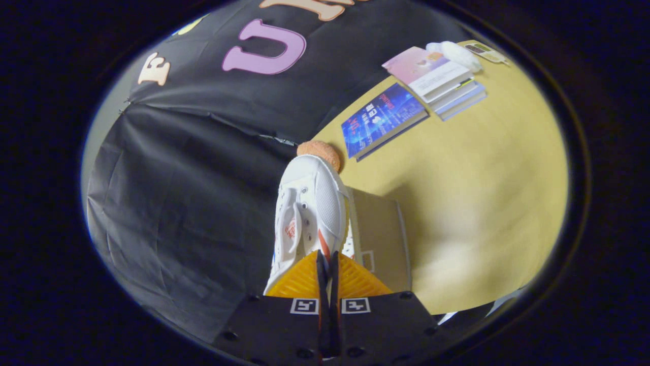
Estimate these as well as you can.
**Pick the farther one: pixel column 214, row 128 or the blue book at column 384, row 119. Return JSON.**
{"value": "pixel column 214, row 128"}

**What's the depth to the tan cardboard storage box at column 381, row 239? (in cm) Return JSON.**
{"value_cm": 24.6}

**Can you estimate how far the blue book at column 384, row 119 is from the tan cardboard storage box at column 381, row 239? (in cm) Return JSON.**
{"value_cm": 34.2}

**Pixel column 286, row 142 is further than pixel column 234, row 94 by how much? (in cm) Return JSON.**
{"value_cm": 35.0}

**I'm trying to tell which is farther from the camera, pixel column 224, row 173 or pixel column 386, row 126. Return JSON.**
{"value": "pixel column 224, row 173"}

